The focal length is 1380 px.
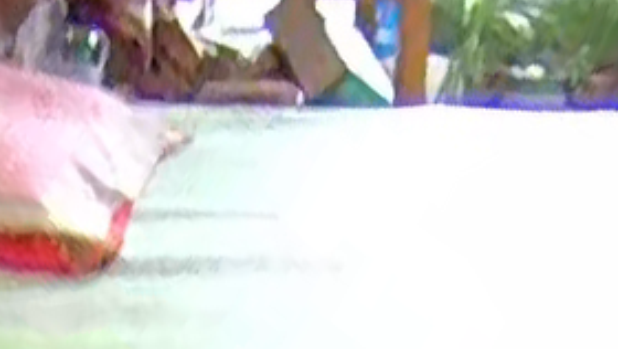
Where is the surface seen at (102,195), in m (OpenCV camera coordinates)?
(-0.225, 0.023, 1.499)

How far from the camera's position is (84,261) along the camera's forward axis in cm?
127.8

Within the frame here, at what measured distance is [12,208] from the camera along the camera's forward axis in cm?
138.4

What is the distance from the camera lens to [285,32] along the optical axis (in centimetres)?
297.6

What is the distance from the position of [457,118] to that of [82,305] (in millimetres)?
1135

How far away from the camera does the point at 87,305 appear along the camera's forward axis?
4.024 ft

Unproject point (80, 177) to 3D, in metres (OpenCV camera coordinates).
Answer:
(-0.252, 0.003, 1.513)

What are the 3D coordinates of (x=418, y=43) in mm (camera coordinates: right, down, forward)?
(211, -254, 2718)

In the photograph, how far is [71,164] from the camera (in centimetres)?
150.5

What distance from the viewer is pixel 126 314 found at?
4.035 ft

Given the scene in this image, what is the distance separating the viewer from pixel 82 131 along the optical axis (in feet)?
5.154

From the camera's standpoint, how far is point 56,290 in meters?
1.231

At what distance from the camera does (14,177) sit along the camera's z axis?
4.551 feet
